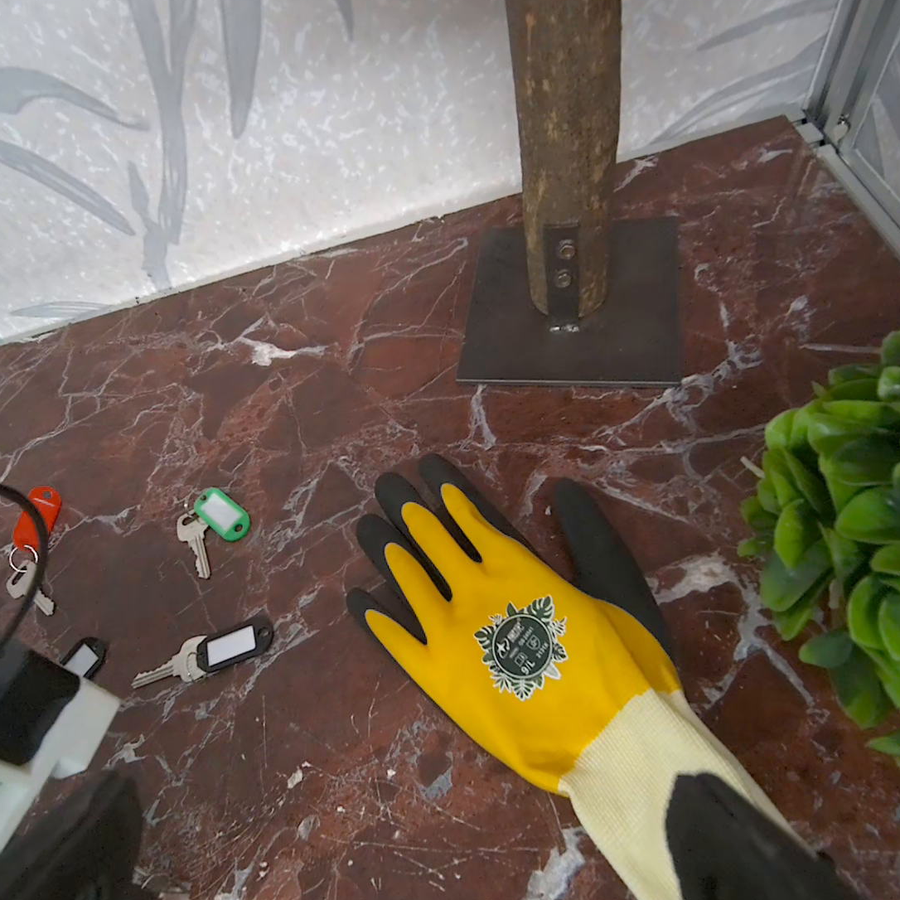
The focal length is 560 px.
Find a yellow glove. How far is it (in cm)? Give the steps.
Location: (532, 652)
Opposite edges: (497, 757), (655, 601)
Apparent size = √((655 − 497)² + (757 − 601)²) = 222 px
Physical size ≈ 10.3 cm
Distance from the camera = focal length × physical size / apparent size = 560 × 10.3 / 222 = 26.0 cm
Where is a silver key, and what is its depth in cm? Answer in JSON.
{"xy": [190, 528], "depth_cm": 39.0}
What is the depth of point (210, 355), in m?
0.471
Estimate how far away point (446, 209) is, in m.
0.488
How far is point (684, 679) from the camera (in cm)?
27.4
